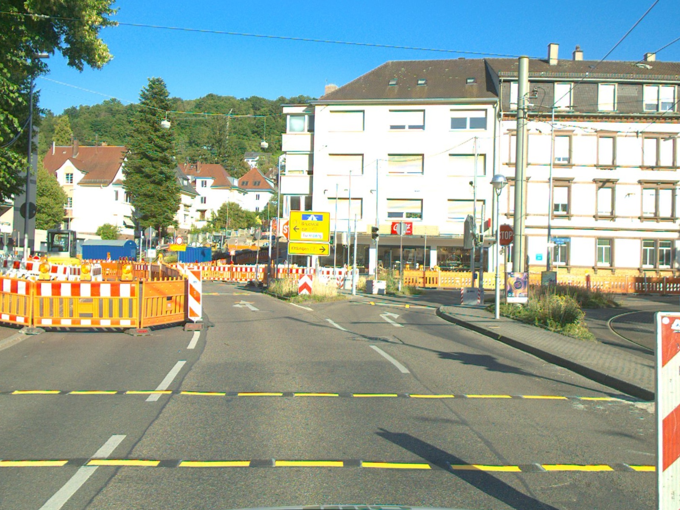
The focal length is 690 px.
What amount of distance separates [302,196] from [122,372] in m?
41.2

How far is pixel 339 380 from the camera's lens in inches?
352

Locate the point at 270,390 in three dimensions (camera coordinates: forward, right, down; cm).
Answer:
(816, -82, 154)

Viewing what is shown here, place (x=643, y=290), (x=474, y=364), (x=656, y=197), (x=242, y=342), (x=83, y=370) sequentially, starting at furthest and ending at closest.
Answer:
(x=656, y=197) > (x=643, y=290) > (x=242, y=342) > (x=474, y=364) > (x=83, y=370)

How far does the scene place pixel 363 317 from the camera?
1940 centimetres

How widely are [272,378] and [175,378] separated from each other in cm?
126

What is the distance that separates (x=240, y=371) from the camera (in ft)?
31.4

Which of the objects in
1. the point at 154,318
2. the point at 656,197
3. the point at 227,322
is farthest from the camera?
the point at 656,197

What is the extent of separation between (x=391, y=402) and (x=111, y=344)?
678cm

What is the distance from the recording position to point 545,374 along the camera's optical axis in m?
9.87

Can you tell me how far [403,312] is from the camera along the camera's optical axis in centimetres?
2170

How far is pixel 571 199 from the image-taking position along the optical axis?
1846 inches

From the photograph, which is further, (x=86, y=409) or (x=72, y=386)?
(x=72, y=386)

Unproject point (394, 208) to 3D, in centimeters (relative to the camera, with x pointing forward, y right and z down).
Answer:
(4828, 379, -314)

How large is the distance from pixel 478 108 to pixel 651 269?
51.1ft

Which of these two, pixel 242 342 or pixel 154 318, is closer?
pixel 242 342

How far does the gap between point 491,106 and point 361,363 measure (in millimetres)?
39758

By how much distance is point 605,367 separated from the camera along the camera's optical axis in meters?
10.1

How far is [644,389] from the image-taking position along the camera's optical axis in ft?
28.0

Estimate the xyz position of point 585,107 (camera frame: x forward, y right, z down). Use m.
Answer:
(47.12, 16.71, -9.55)

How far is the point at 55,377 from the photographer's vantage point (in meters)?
8.99

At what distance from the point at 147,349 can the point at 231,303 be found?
12.6 m

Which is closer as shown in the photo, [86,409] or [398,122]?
[86,409]
